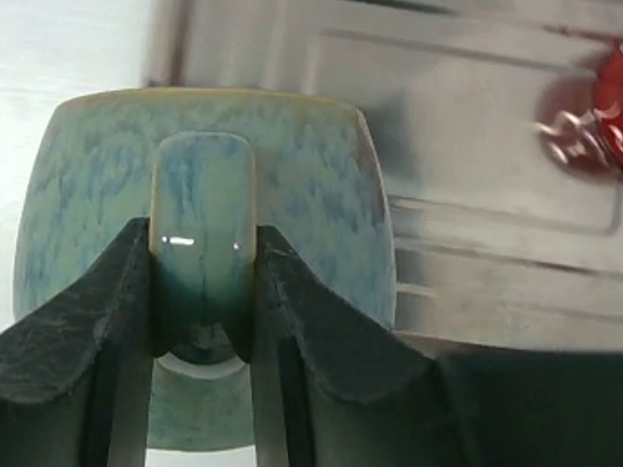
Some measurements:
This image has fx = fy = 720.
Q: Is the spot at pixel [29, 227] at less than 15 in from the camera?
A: yes
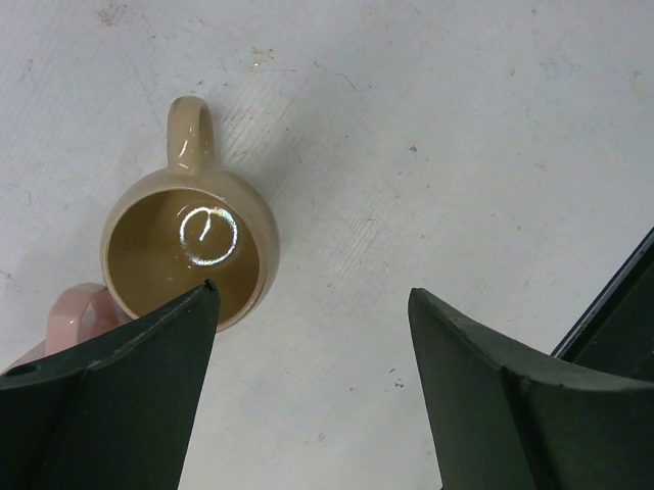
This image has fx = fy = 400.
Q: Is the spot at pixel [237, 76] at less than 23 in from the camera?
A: yes
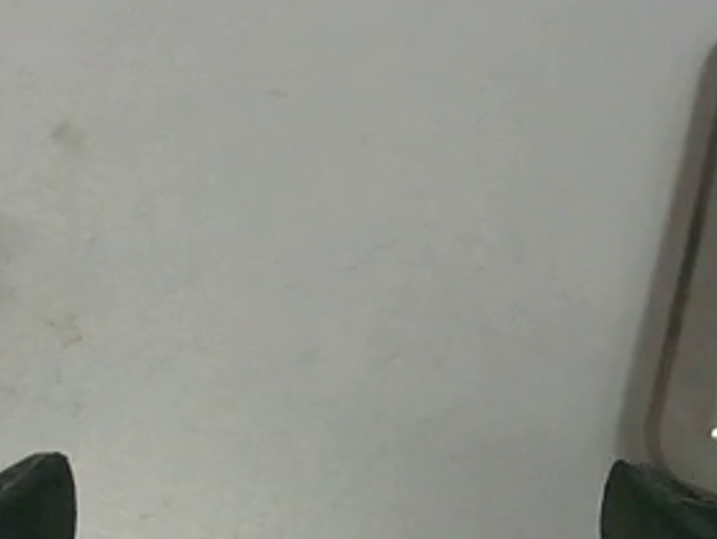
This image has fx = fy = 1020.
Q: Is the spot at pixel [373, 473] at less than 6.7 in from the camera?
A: no
